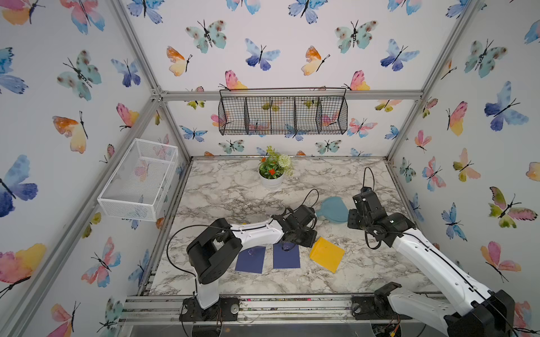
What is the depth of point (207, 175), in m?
1.165
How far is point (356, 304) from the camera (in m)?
0.758
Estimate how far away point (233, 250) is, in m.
0.459
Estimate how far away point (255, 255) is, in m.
0.877
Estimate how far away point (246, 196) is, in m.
1.076
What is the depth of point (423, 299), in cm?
56.1
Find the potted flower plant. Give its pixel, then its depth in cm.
(272, 167), 97.3 cm
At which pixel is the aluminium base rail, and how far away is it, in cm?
(275, 307), 76.7 cm
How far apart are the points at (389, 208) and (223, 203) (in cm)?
80.4
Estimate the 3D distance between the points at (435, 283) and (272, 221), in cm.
40.7
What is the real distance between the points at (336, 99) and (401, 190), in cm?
62.0
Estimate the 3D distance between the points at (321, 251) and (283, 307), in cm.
26.2
